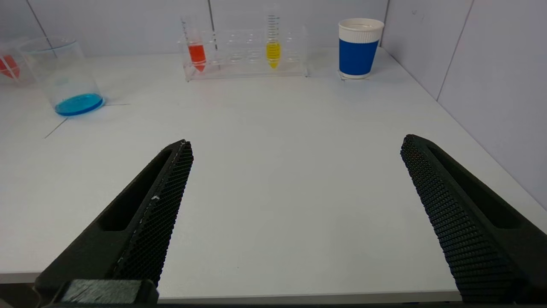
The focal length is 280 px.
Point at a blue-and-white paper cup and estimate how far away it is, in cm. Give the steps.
Location: (360, 30)
Endpoints: (361, 18), (361, 78)
Span in the image = 78 - 18 = 60 px
Physical span ≈ 10.7 cm
Depth = focal length * physical span / span in the image = 280 * 10.7 / 60 = 49.9 cm
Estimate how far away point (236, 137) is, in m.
0.379
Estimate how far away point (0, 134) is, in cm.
40.8
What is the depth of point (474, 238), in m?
0.077
